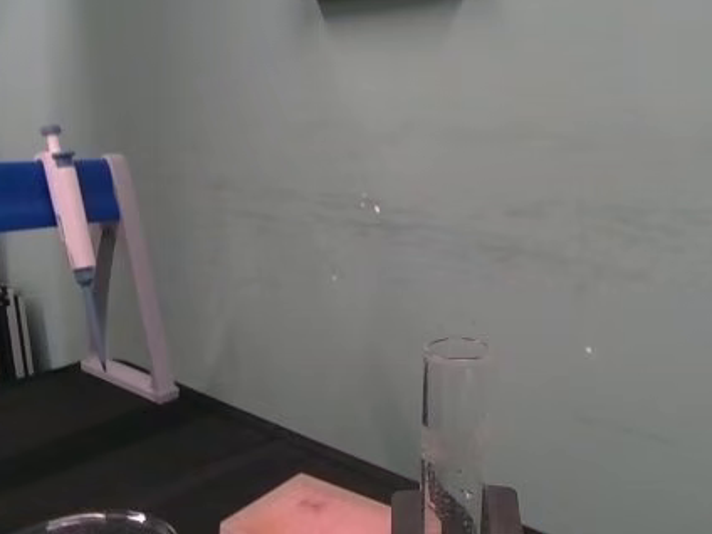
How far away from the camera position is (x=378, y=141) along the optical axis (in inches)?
35.98

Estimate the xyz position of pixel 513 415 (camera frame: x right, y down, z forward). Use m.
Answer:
(0.205, 0.193, 0.843)

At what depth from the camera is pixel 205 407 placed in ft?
2.47

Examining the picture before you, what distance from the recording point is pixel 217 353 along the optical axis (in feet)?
4.10

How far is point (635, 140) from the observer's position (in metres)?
0.68

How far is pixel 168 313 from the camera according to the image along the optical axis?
1333mm

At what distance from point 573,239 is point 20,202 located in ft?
1.92

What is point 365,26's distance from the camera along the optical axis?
2.940ft

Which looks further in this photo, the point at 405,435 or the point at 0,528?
the point at 405,435

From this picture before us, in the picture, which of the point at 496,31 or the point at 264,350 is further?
the point at 264,350

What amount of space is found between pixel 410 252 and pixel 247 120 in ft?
1.22

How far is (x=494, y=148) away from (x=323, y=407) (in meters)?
0.52

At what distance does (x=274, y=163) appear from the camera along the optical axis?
1059 millimetres

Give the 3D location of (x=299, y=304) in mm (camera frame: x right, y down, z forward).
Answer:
(-88, 61, 1078)

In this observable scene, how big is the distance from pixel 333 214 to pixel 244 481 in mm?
485

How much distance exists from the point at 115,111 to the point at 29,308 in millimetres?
695

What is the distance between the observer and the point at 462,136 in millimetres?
823

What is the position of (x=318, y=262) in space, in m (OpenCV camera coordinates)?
(-0.056, -0.006, 1.034)

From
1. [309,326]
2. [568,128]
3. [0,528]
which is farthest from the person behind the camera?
[309,326]

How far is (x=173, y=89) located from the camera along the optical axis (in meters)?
1.20

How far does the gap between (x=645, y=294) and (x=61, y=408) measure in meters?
0.66

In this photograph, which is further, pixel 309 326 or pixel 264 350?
pixel 264 350

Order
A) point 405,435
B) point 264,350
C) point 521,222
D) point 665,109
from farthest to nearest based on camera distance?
point 264,350 → point 405,435 → point 521,222 → point 665,109
